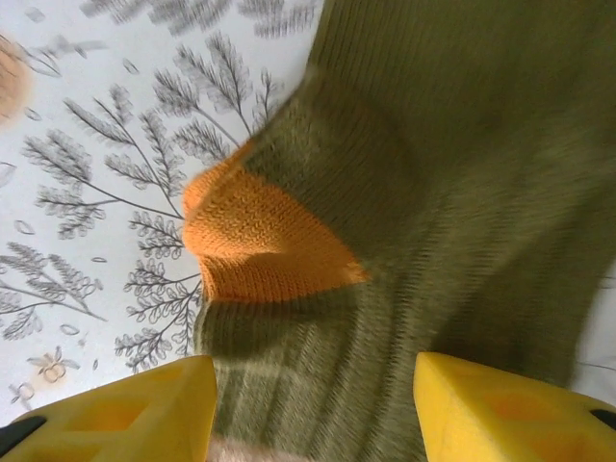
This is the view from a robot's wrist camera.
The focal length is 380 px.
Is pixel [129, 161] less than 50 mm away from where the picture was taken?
no
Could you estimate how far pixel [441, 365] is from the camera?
81 mm
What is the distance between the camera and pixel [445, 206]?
90 mm
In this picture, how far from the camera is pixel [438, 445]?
79 mm
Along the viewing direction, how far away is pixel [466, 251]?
90 mm
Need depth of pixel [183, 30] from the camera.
107 mm
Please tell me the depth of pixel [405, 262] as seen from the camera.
93 mm
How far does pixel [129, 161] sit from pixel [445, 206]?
93 mm
